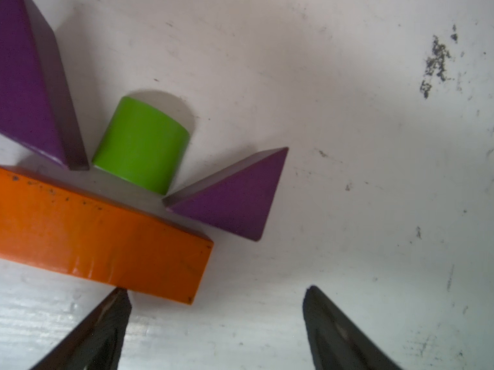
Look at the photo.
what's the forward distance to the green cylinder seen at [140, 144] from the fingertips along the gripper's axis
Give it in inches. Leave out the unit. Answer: 0.9
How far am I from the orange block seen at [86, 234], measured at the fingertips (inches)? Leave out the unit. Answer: 2.4
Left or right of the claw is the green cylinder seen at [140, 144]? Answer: left
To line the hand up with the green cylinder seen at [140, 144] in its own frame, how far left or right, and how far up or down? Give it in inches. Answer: 1.3 to the left and 2.3 up
